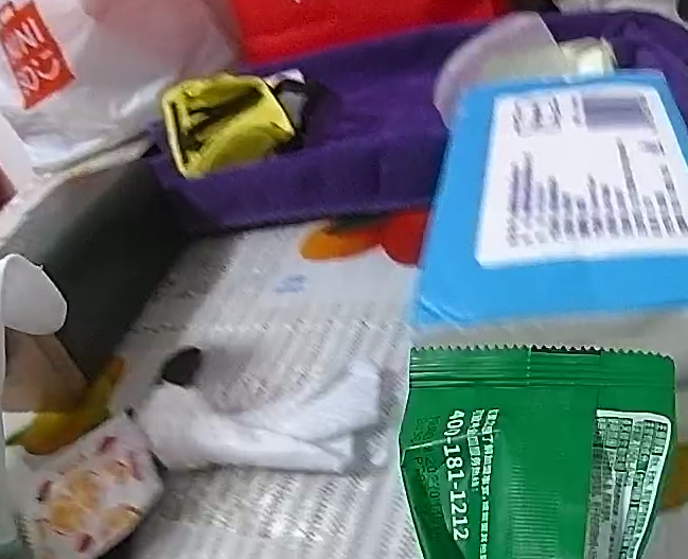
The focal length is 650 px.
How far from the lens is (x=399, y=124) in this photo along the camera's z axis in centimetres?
40.7

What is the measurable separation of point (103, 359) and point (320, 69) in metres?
0.29

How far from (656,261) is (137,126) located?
1.731 feet

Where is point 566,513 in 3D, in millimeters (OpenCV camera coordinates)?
(37, 39, 100)

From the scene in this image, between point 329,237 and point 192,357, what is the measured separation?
9.0 centimetres

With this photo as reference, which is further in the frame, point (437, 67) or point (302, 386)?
point (437, 67)

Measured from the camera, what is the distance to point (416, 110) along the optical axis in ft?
1.37

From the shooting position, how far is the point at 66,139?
605 millimetres

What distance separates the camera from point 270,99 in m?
0.42

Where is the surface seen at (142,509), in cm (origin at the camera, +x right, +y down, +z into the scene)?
(-7.4, 7.5, 21.2)

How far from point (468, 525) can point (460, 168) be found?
13.7 centimetres

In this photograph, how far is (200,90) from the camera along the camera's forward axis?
42.9 centimetres

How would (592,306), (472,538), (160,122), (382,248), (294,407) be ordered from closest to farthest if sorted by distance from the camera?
(472,538) < (592,306) < (294,407) < (382,248) < (160,122)

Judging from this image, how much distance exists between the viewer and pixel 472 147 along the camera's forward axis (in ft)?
0.74

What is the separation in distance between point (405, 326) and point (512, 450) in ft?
0.46

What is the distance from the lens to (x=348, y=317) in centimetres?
26.8

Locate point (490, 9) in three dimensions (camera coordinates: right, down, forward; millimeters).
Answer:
(100, -216, 476)

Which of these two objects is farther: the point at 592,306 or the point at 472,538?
the point at 592,306

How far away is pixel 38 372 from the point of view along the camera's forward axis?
0.28 meters

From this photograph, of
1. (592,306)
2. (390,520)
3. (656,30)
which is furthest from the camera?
(656,30)

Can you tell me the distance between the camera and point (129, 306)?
0.32m

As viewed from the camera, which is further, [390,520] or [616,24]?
[616,24]

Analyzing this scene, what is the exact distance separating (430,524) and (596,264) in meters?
0.08
